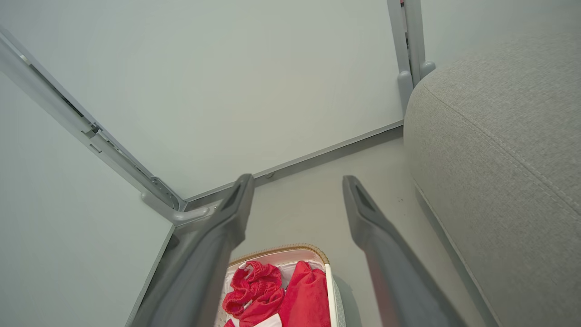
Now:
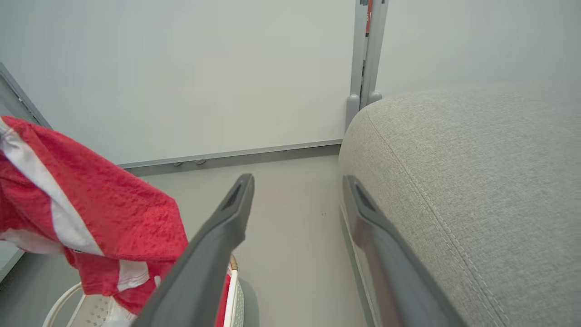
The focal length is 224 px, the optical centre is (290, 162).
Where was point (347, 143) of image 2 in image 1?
[411, 122]
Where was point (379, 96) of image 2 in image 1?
[432, 65]
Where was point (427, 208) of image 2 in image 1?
[519, 166]
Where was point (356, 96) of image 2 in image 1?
[406, 72]
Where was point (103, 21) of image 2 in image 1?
[171, 77]
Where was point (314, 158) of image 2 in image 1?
[376, 147]
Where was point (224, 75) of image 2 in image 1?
[274, 92]
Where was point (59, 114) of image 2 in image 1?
[154, 160]
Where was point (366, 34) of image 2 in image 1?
[402, 4]
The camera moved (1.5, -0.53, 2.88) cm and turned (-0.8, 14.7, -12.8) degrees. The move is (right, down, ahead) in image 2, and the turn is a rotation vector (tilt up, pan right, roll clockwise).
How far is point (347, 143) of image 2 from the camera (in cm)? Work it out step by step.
Same point in image 1: (411, 122)
Lens distortion: small
Corrected for the turn = (411, 122) rotated by (0.8, -14.7, 12.8) degrees = (350, 142)
Disparity in x = 350 - 347 = 3 px, too small to triangulate
Depth ≈ 44.9 cm
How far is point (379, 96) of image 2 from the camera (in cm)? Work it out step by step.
Same point in image 1: (432, 65)
Lens distortion: small
Corrected for the turn = (432, 65) rotated by (0.8, -14.7, 12.8) degrees = (378, 97)
Disparity in x = 378 - 379 = -1 px, too small to triangulate
Depth ≈ 69.7 cm
